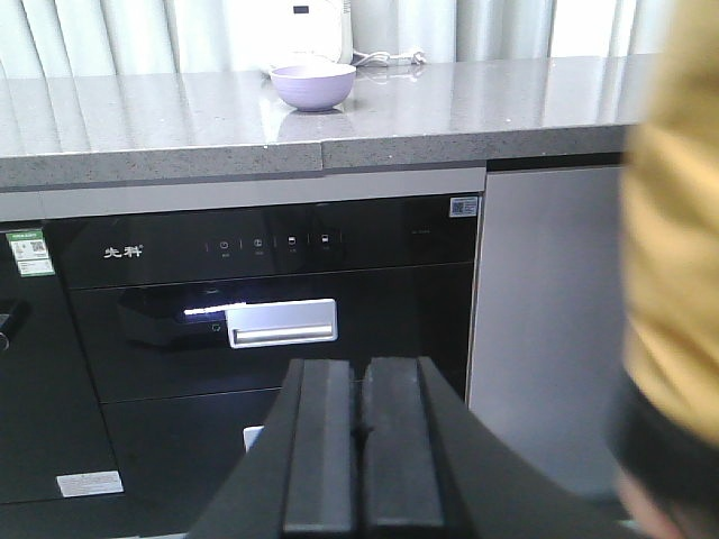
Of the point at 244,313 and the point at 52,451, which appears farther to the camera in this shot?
the point at 52,451

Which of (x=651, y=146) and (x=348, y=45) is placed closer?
(x=651, y=146)

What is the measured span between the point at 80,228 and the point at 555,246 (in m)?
0.675

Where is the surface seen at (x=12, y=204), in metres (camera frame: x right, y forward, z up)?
(-0.449, 0.724, 0.059)

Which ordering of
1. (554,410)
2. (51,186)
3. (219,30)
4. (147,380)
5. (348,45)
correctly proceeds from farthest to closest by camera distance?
1. (219,30)
2. (348,45)
3. (554,410)
4. (147,380)
5. (51,186)

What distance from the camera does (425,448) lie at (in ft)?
0.279

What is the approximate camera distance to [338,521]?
0.071 metres

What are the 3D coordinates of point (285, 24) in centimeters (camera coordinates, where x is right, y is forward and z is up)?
(-14.3, 107.5, 43.7)

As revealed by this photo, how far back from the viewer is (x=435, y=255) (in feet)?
2.706

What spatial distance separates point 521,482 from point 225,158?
26.99 inches

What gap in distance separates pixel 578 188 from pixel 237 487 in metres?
0.806

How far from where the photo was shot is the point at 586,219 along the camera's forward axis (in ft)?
2.708

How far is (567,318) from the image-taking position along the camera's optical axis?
0.899 meters

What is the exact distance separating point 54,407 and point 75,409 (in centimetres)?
3.1

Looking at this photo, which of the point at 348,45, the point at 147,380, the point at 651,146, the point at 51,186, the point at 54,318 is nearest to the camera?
the point at 651,146

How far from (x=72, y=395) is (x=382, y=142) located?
2.007ft

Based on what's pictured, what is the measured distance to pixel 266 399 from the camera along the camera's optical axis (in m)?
0.912

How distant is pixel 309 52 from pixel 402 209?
0.484m

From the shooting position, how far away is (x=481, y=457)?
0.079 metres

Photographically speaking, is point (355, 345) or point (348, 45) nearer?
point (355, 345)

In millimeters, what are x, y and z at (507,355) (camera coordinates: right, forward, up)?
(242, 918, -173)

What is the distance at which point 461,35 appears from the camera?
1.312 meters

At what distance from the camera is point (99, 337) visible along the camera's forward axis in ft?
2.707
